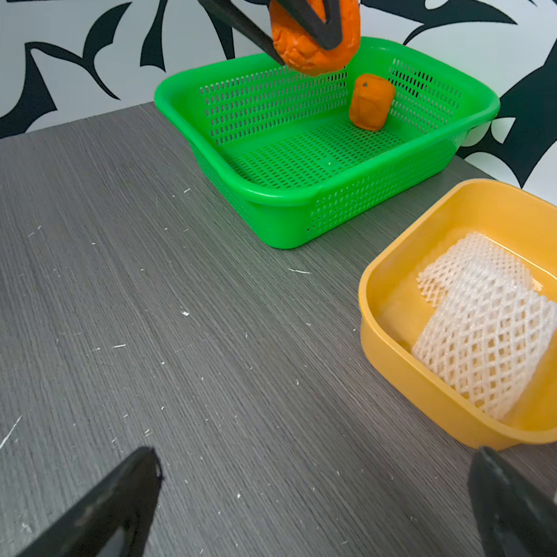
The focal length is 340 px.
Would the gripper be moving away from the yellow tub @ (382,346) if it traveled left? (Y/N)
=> Y
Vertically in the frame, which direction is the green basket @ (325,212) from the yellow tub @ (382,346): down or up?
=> up
